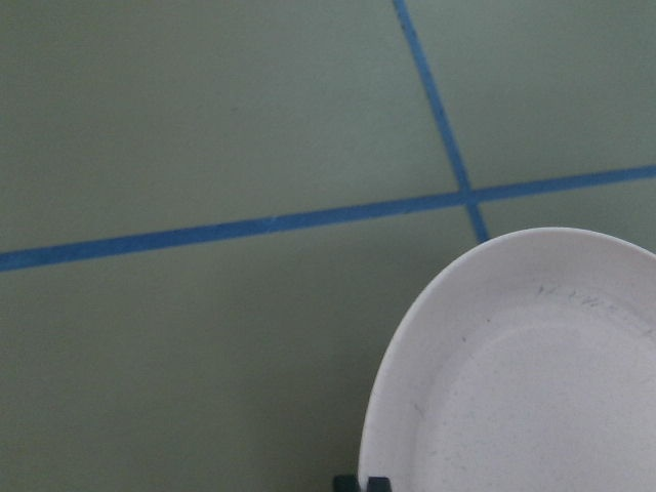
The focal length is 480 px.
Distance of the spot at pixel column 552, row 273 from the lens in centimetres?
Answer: Approx. 23.3 centimetres
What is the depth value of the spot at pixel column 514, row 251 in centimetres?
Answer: Approx. 21.9 centimetres
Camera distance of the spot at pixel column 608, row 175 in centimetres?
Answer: Approx. 34.3 centimetres
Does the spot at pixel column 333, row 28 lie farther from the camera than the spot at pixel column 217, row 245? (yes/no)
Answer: Yes
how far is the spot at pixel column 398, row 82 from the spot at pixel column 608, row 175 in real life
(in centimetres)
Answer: Approx. 16.6 centimetres
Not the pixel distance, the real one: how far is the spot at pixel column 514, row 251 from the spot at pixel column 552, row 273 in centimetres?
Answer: Approx. 3.0 centimetres
